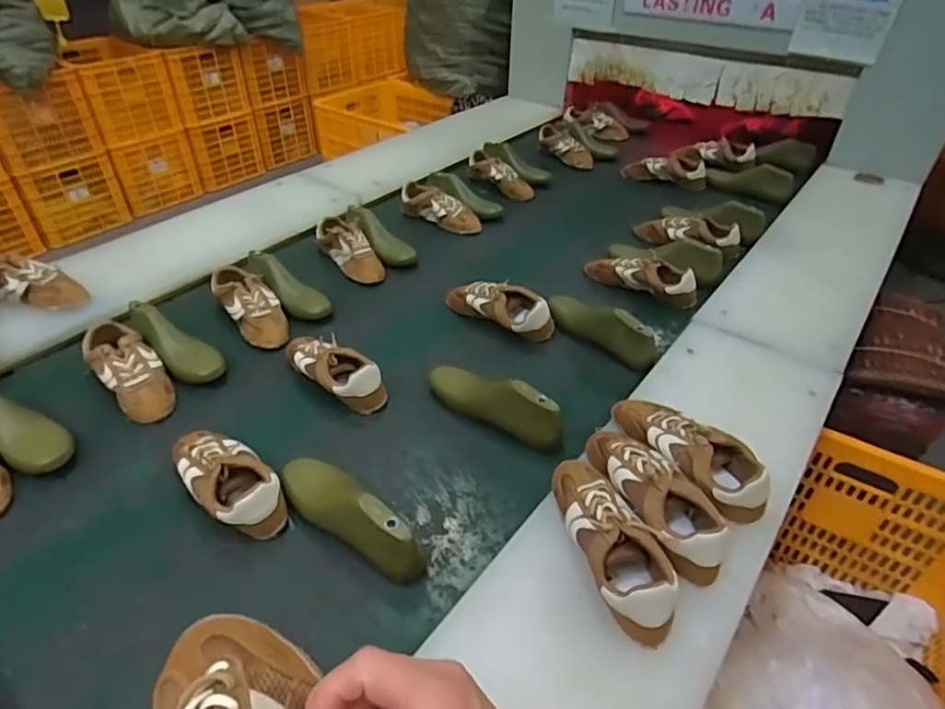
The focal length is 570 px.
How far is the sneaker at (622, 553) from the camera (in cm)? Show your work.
Opposite edges: (564, 461), (664, 640)
True size across the view ≈ 22.8 cm
Apparent size = √((664 - 564)² + (640 - 461)²) = 205 px
Depth = focal length × true size / apparent size = 570 × 22.8 / 205 = 63.4 cm
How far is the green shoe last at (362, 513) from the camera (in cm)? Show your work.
Opposite edges: (283, 467), (426, 567)
True size across the view ≈ 21.3 cm
Apparent size = √((426 - 283)² + (567 - 467)²) = 174 px
Depth = focal length × true size / apparent size = 570 × 21.3 / 174 = 69.8 cm
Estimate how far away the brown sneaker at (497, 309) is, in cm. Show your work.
Opposite edges: (449, 291), (554, 332)
True size across the view ≈ 20.6 cm
Apparent size = √((554 - 449)² + (332 - 291)²) = 113 px
Depth = focal length × true size / apparent size = 570 × 20.6 / 113 = 103.9 cm
